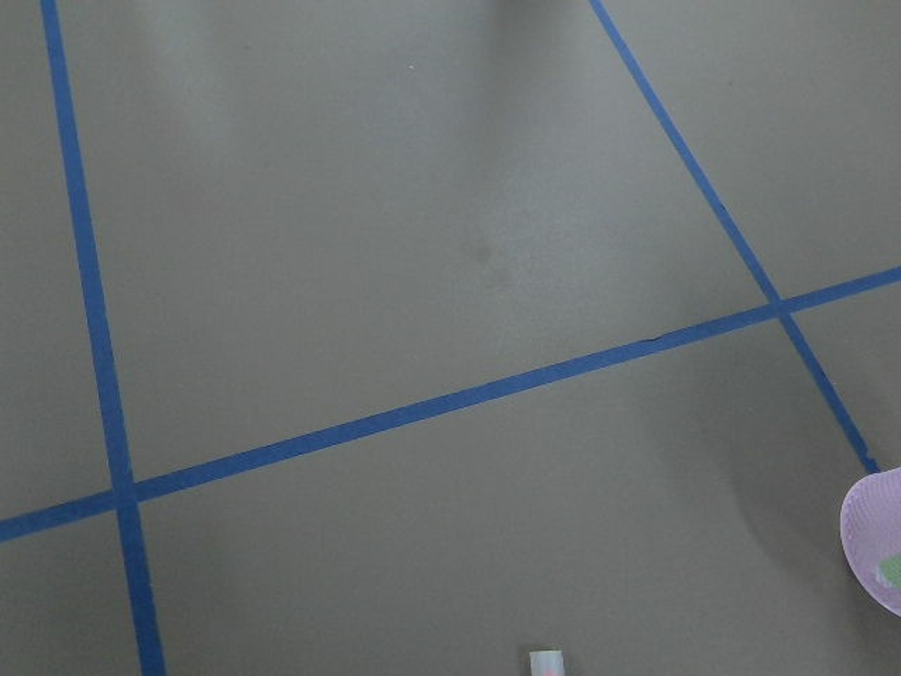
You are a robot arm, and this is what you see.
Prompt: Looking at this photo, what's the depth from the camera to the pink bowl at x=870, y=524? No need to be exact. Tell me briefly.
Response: Depth: 37 cm.

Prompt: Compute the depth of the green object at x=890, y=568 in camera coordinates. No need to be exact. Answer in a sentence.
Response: The green object at x=890, y=568 sits about 35 cm away.

